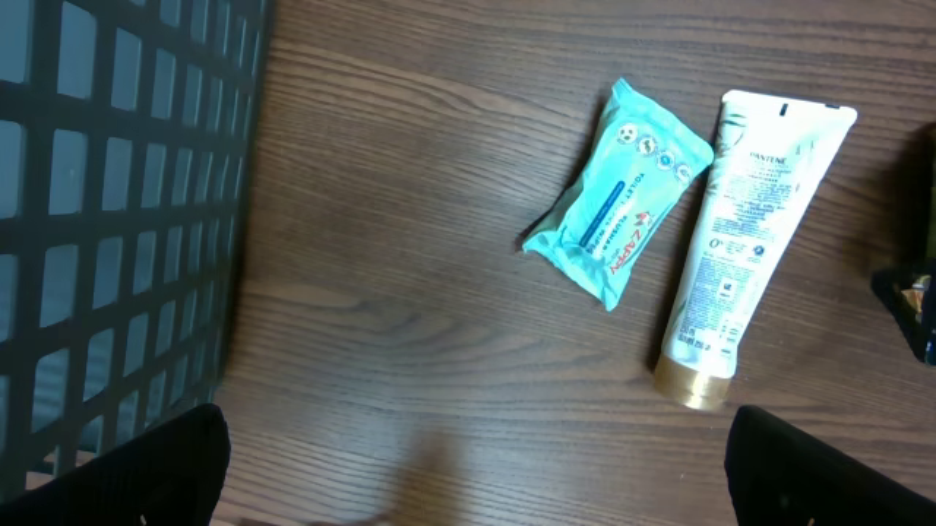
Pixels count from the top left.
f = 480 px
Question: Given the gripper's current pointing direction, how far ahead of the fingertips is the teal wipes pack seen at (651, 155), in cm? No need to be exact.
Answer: 23 centimeters

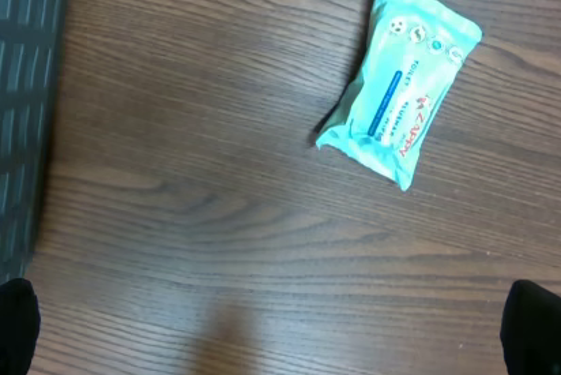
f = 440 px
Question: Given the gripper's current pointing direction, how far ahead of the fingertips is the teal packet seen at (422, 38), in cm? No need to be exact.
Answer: 23 centimeters

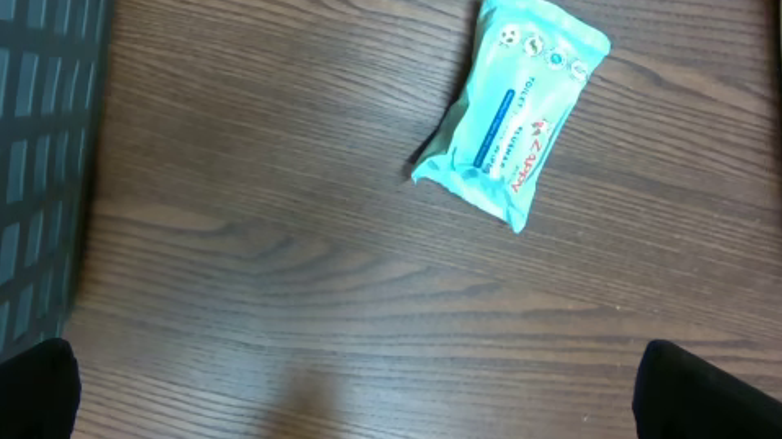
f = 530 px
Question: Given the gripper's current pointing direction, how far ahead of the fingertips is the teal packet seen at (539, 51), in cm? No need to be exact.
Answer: 23 centimeters

